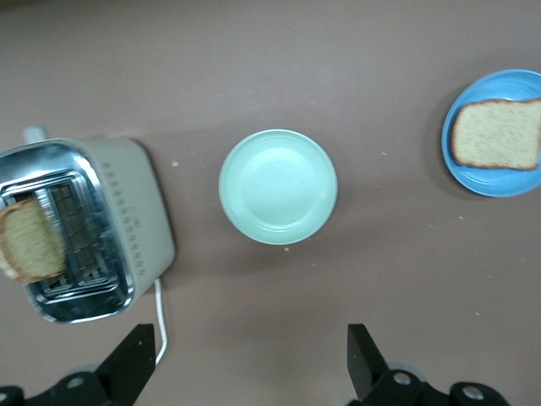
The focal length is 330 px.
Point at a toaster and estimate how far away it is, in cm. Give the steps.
Position in the image: (95, 185)
Endpoints: (61, 139), (116, 313)
Span in pixels = sqrt((116 - 61)^2 + (313 - 139)^2) = 182 px
Actual span ≈ 24.3 cm
Distance from the camera = focal length * actual span / span in pixels = 330 * 24.3 / 182 = 44.1 cm
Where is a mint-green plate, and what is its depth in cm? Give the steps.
Position in the image: (279, 183)
Endpoints: (219, 186), (336, 186)
Span in pixels = 336 - 219 = 117 px
Actual span ≈ 20.2 cm
Distance from the camera = focal length * actual span / span in pixels = 330 * 20.2 / 117 = 57.0 cm
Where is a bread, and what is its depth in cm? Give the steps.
Position in the image: (496, 133)
Endpoints: (495, 100), (495, 167)
Span in pixels = 167 - 100 = 67 px
Actual span ≈ 10.7 cm
Distance from the camera = focal length * actual span / span in pixels = 330 * 10.7 / 67 = 52.7 cm
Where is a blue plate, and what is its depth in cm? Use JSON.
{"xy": [513, 84], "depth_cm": 52.1}
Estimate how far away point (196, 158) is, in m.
0.584
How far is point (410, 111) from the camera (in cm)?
54.6
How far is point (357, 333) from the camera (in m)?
0.139
